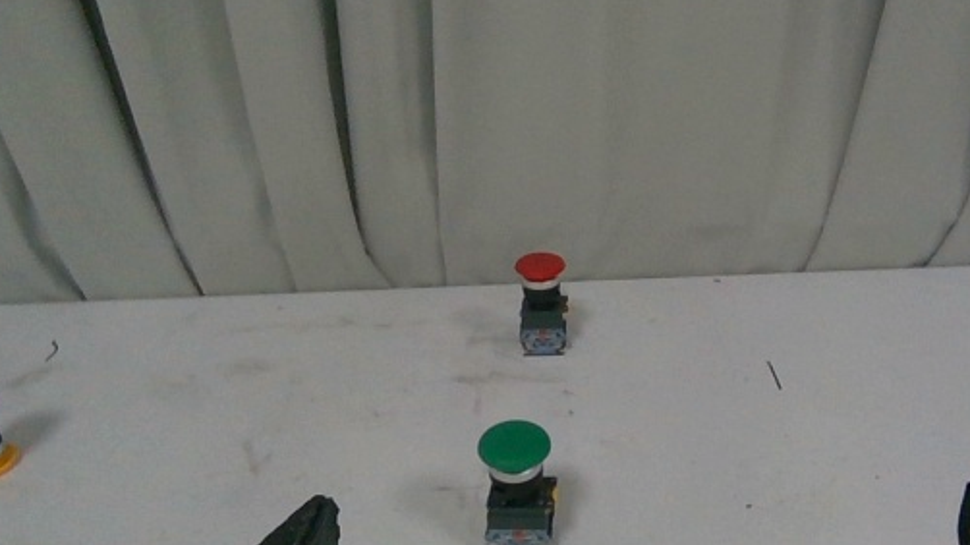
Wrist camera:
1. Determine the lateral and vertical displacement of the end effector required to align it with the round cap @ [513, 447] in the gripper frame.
left: 1.3 in, down: 7.3 in
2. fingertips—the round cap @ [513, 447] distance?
12.0 in
